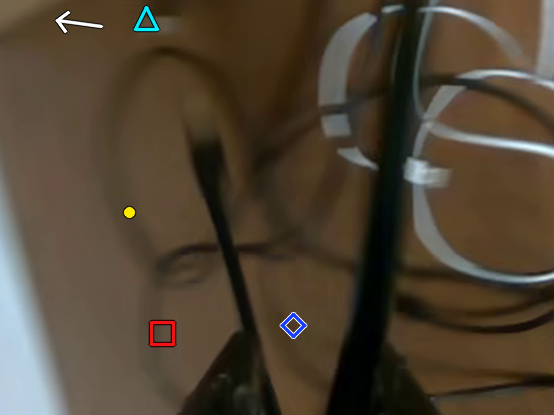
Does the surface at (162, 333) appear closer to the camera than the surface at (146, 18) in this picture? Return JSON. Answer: {"value": false}
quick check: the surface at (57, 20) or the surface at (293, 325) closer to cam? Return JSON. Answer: {"value": "surface at (293, 325)"}
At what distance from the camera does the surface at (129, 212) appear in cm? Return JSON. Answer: {"value_cm": 49.7}
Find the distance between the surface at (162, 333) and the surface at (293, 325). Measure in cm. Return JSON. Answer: {"value_cm": 14.4}
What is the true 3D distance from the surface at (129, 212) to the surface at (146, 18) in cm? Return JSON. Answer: {"value_cm": 16.3}
